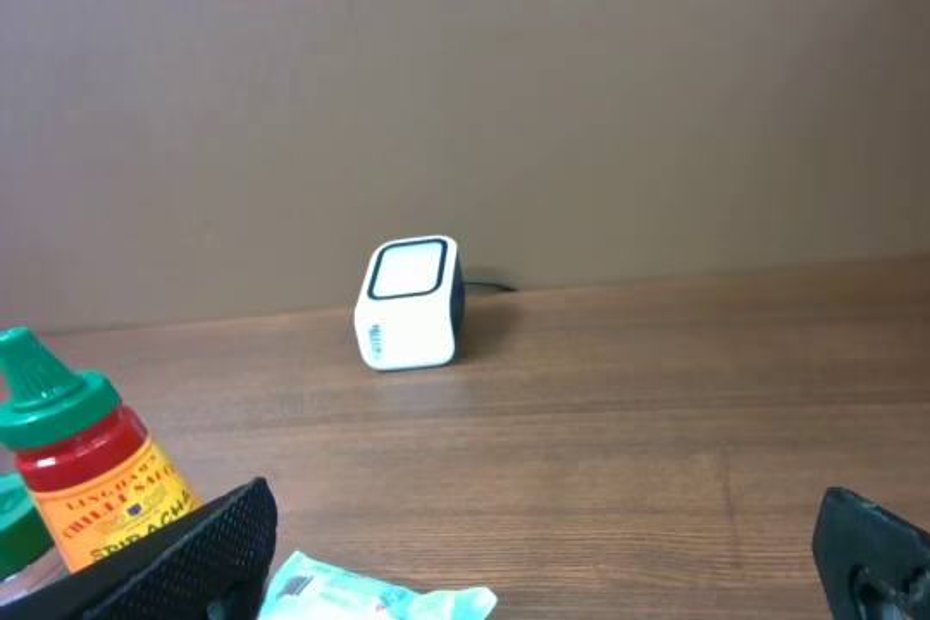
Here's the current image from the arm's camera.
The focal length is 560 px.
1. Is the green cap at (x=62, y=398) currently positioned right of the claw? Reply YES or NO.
NO
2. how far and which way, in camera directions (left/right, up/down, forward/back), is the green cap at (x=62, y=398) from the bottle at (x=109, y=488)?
Left by 0.5 in, then up by 1.6 in, then back by 0.3 in
